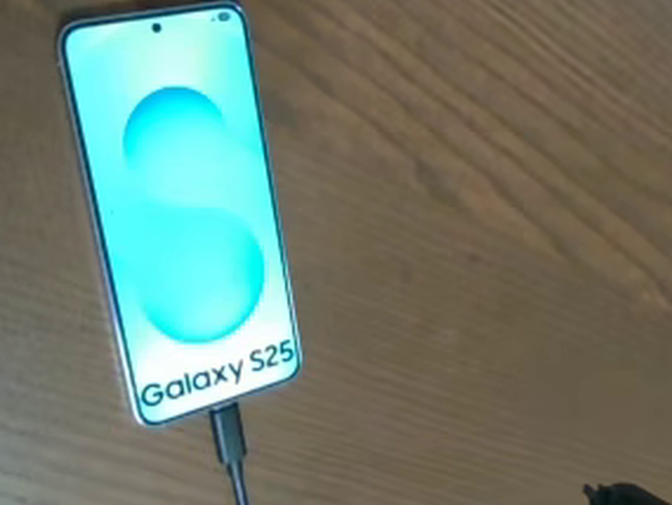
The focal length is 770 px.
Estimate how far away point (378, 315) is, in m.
0.330
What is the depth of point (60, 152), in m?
0.263
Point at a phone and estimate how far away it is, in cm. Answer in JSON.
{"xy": [161, 88], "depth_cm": 26.7}
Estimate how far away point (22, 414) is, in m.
0.267
